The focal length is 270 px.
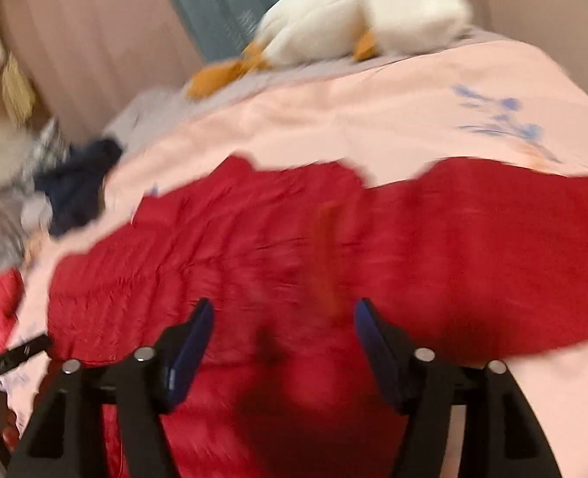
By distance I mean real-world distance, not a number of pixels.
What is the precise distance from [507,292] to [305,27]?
0.58 meters

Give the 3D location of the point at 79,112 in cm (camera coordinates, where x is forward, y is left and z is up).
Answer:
(100.8, 119.2, 70.1)

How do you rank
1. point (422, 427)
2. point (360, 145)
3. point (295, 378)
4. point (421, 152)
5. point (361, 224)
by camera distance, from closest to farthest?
1. point (422, 427)
2. point (295, 378)
3. point (361, 224)
4. point (421, 152)
5. point (360, 145)

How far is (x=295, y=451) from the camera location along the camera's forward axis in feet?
0.32

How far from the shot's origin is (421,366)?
0.07 m

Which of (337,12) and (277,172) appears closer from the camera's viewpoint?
(277,172)

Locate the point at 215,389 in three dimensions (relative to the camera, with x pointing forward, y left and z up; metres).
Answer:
(0.134, 0.045, -0.088)

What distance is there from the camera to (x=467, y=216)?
144mm

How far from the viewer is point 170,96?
3.380ft

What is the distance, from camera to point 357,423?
0.10m

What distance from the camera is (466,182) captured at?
0.521ft

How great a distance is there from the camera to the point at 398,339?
0.275ft

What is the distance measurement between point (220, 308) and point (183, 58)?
122.0cm

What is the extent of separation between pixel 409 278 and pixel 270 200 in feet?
0.47

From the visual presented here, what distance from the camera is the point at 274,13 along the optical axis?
450mm

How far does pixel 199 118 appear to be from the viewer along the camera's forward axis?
1.419 ft

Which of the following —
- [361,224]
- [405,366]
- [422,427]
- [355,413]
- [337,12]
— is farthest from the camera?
[337,12]

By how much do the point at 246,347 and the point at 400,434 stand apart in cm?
9.9

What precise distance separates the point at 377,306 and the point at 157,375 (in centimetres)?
11.2

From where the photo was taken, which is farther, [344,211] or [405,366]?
[344,211]

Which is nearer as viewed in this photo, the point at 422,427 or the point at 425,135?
the point at 422,427

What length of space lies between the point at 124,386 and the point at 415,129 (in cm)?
35.4

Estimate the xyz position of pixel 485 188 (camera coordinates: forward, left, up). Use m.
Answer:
(0.150, -0.135, 0.035)
